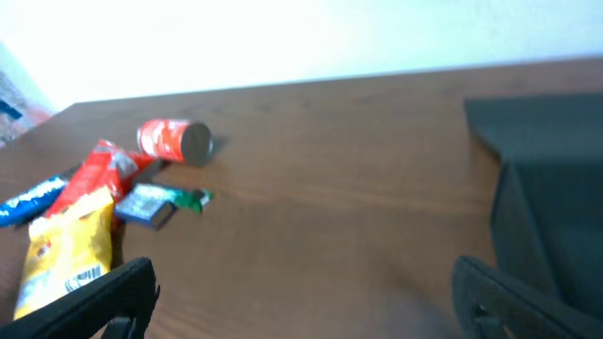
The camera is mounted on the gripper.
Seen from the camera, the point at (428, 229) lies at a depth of 303 mm.
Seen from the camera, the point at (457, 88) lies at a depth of 489 mm.
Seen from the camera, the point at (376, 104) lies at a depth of 510 mm.
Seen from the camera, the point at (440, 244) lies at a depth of 287 mm.
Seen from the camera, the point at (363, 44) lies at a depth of 587 mm.
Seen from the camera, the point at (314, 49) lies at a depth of 624 mm.
